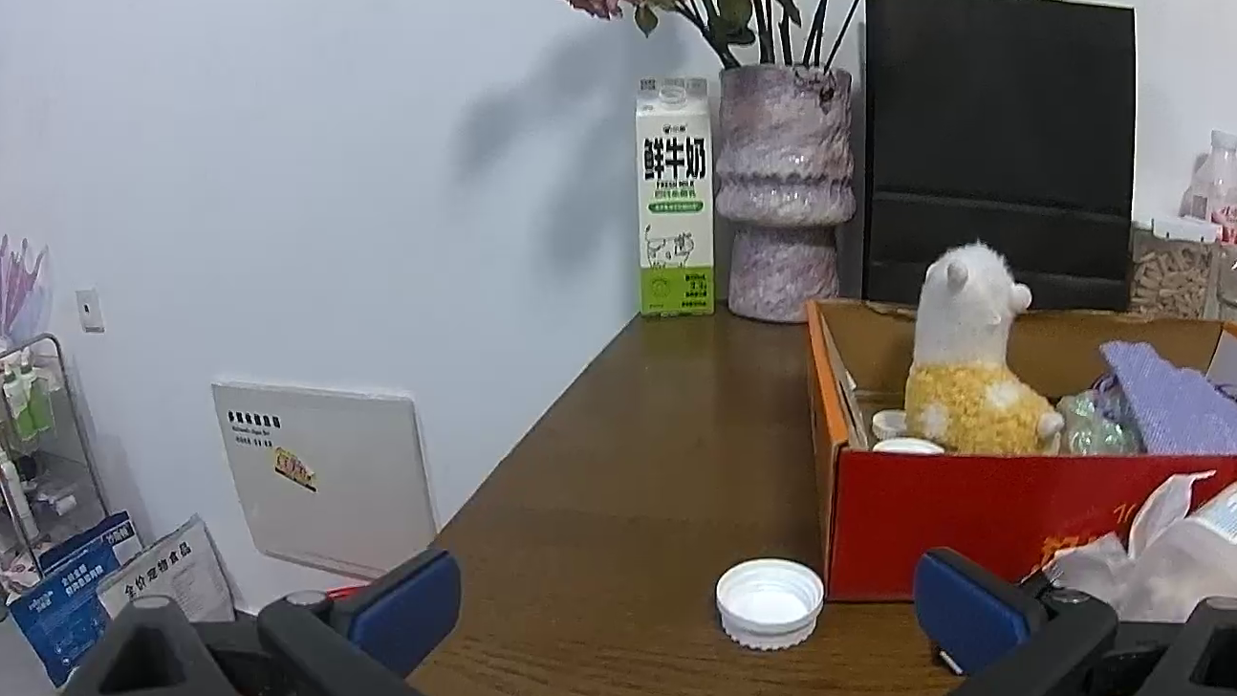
A robot reported the vase located at 787,159 as the less distant object compared with the plush located at 967,400. Was that report accurate?

No.

If the goal is to get the black paper bag located at 999,106 farther from the photo's vertical midline, should I tap its right or left side?

Left.

A rangefinder aimed at the plush located at 967,400 accidentally measured the vase located at 787,159 instead. Is the resulting reading for the plush located at 967,400 too low or too high?

Too high.

If only the right half of the picture were blacked out, would the black paper bag located at 999,106 be mostly blacked out too?

Yes.

